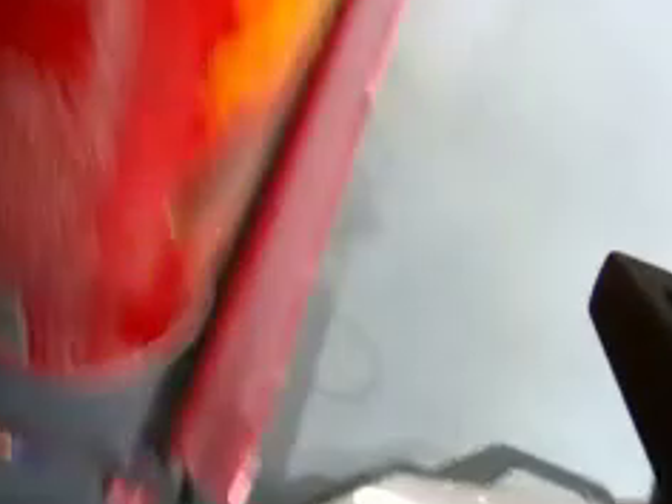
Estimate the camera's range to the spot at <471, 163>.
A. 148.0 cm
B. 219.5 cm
A.
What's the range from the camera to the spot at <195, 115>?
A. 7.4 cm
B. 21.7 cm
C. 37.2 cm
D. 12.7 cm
D.
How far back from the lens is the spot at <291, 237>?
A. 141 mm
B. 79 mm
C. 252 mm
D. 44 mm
C.
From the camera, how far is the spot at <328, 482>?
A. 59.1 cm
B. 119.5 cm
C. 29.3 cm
B.
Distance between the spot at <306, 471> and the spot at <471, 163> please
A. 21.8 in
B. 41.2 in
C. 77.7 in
A.
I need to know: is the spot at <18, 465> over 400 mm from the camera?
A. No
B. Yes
A.
